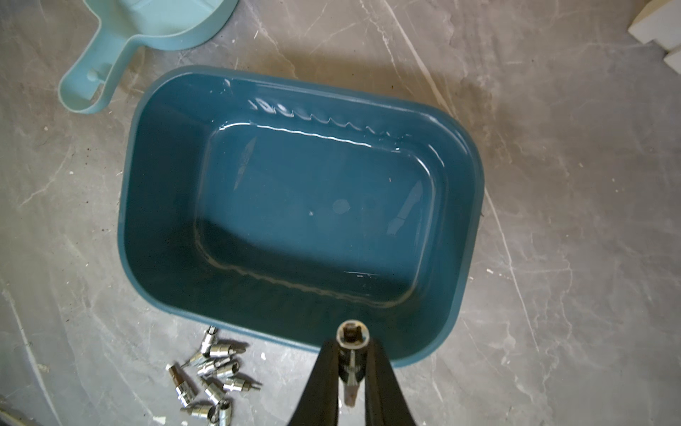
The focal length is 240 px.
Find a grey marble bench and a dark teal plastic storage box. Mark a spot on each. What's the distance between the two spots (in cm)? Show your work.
Grey marble bench: pixel (553, 276), depth ≈ 21.4 cm
Dark teal plastic storage box: pixel (475, 206), depth ≈ 15.8 cm
Difference in the image plane ≈ 11.4 cm
Depth difference = 21.4 − 15.8 = 5.6 cm
Total distance = √(difference in the image plane² + depth difference²) = √(11.4² + 5.6²) = 12.7 cm
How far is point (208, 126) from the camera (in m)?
0.229
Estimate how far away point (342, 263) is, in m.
0.228
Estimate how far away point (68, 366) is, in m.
0.265
